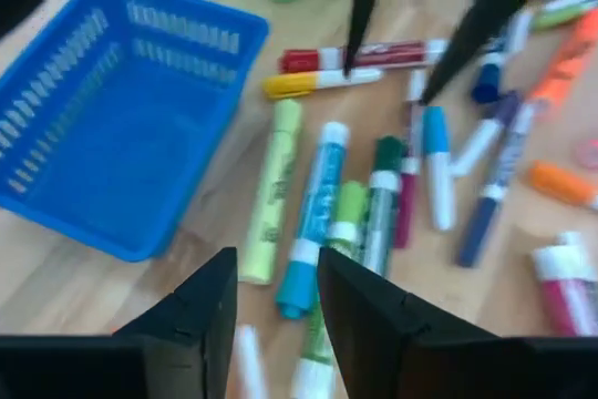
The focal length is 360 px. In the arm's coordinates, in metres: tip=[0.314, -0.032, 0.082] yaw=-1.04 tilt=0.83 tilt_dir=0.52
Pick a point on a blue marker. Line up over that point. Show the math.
Blue marker: pixel (297, 293)
Where the gripper would land: (264, 319)
Offset right in the picture ≈ 0.016 m
Offset up in the picture ≈ 0.010 m
Picture right, in the arm's axes = (cos(yaw), sin(yaw)) = (cos(-1.04), sin(-1.04)) = (0.506, -0.862)
Picture up, in the arm's axes = (-sin(yaw), cos(yaw)) = (0.862, 0.506)
Move = offset right · picture right + offset up · picture up = 0.016 · (0.506, -0.862) + 0.010 · (0.862, 0.506) = (0.017, -0.009) m
Goal = tip + move = (0.314, -0.032) + (0.017, -0.009) = (0.331, -0.041) m
Distance to move = √(0.017² + (-0.009)²) = 0.019 m
Lined up already (within 0.02 m)? 0.019 < 0.02, so yes
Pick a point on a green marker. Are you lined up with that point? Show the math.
Green marker: pixel (265, 223)
Where the gripper would land: (264, 319)
Offset right in the picture ≈ 0.000 m
Offset up in the picture ≈ 0.048 m
Picture right, in the arm's axes = (cos(yaw), sin(yaw)) = (cos(-1.04), sin(-1.04)) = (0.506, -0.862)
Picture up, in the arm's axes = (-sin(yaw), cos(yaw)) = (0.862, 0.506)
Move = offset right · picture right + offset up · picture up = 0.000 · (0.506, -0.862) + 0.048 · (0.862, 0.506) = (0.041, 0.024) m
Goal = tip + move = (0.314, -0.032) + (0.041, 0.024) = (0.355, -0.008) m
Distance to move = √(0.041² + 0.024²) = 0.048 m
Lined up (within 0.02 m)? 0.048 ≥ 0.02, so no
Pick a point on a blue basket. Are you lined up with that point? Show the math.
Blue basket: pixel (81, 145)
Where the gripper would land: (264, 319)
Offset right in the picture ≈ -0.115 m
Offset up in the picture ≈ 0.105 m
Picture right, in the arm's axes = (cos(yaw), sin(yaw)) = (cos(-1.04), sin(-1.04)) = (0.506, -0.862)
Picture up, in the arm's axes = (-sin(yaw), cos(yaw)) = (0.862, 0.506)
Move = offset right · picture right + offset up · picture up = -0.115 · (0.506, -0.862) + 0.105 · (0.862, 0.506) = (0.032, 0.152) m
Goal = tip + move = (0.314, -0.032) + (0.032, 0.152) = (0.346, 0.120) m
Distance to move = √(0.032² + 0.152²) = 0.155 m
Lined up (within 0.02 m)? 0.155 ≥ 0.02, so no
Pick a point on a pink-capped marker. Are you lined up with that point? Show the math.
Pink-capped marker: pixel (411, 116)
Where the gripper would land: (264, 319)
Offset right in the picture ≈ 0.104 m
Offset up in the picture ≈ 0.134 m
Picture right, in the arm's axes = (cos(yaw), sin(yaw)) = (cos(-1.04), sin(-1.04)) = (0.506, -0.862)
Picture up, in the arm's axes = (-sin(yaw), cos(yaw)) = (0.862, 0.506)
Move = offset right · picture right + offset up · picture up = 0.104 · (0.506, -0.862) + 0.134 · (0.862, 0.506) = (0.168, -0.022) m
Goal = tip + move = (0.314, -0.032) + (0.168, -0.022) = (0.482, -0.054) m
Distance to move = √(0.168² + (-0.022)²) = 0.169 m
Lined up (within 0.02 m)? 0.169 ≥ 0.02, so no
